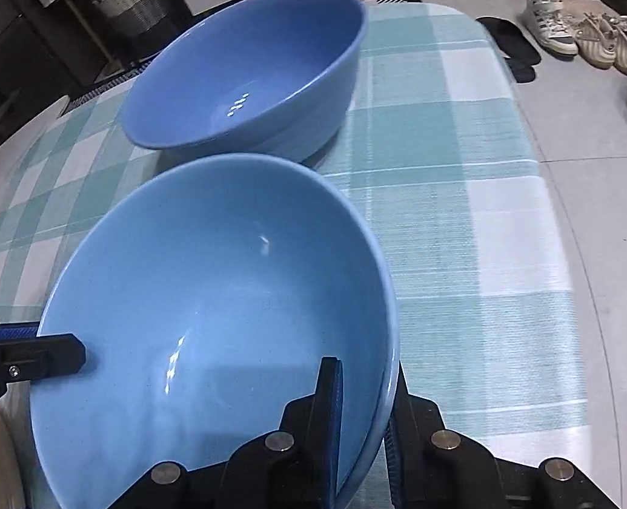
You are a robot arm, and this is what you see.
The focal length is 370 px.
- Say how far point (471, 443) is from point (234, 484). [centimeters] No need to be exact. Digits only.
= 5
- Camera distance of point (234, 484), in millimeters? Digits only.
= 62
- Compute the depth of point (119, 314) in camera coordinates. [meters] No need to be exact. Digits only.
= 0.18
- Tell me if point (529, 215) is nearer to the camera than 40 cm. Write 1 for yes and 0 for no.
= 1
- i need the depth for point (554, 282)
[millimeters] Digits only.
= 169
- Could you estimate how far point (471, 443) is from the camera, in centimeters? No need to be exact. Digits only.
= 7
